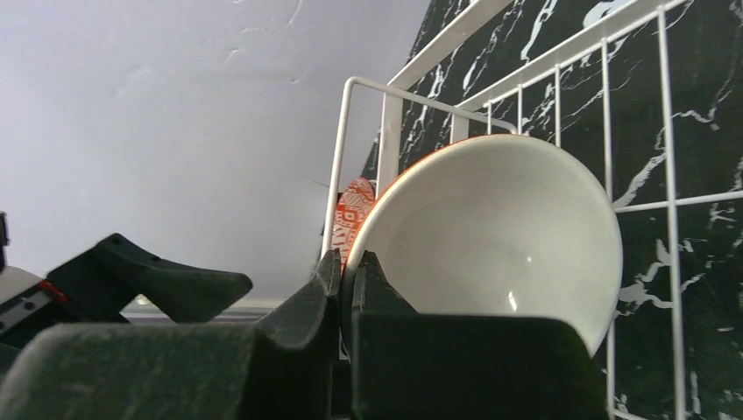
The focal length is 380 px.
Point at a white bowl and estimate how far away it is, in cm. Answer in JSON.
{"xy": [488, 231], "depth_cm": 16.1}
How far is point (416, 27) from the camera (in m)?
0.476
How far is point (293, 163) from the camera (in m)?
0.586
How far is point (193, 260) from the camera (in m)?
0.663
